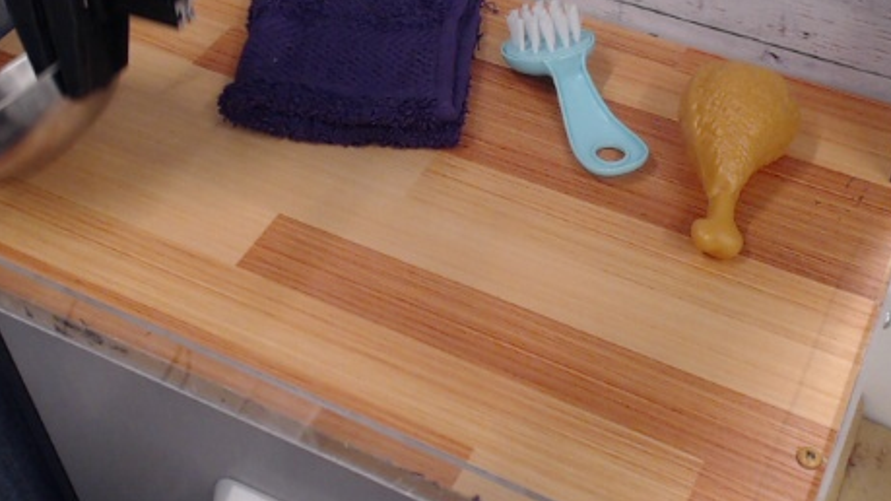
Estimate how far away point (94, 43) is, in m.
0.412
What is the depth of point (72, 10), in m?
0.402
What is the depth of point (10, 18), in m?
0.418
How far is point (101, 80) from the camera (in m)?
0.434
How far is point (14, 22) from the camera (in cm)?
41.9
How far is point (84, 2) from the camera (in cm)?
40.0
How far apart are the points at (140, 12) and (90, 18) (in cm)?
1.8
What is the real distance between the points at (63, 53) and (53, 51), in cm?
1.4
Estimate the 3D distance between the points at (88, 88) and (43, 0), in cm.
3.4
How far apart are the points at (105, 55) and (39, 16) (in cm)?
2.7
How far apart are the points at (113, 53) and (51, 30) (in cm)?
2.3
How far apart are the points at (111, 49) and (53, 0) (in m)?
0.035
